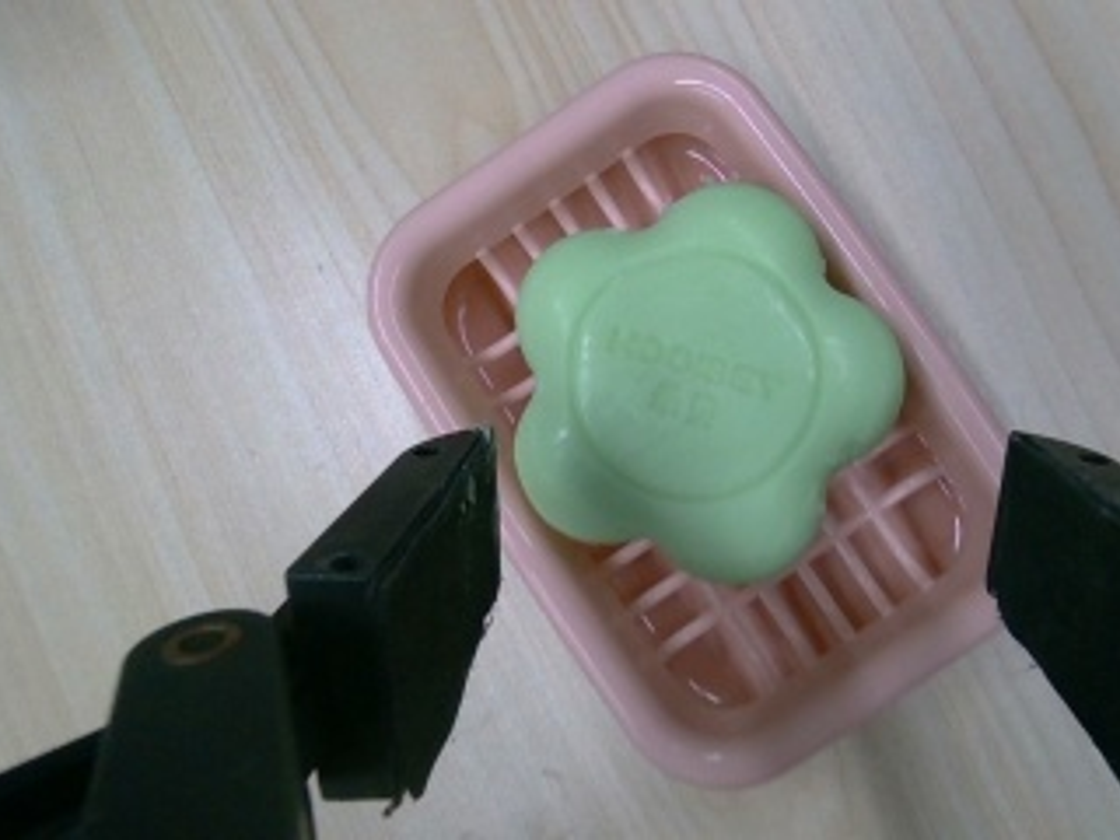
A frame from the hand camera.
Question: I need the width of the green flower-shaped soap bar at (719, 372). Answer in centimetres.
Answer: About 5.8 centimetres

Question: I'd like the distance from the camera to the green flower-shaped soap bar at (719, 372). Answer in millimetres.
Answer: About 116 millimetres

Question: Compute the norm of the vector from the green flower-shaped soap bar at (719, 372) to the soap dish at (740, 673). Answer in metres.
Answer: About 0.065 metres

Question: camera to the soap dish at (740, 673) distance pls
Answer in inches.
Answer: About 5.8 inches

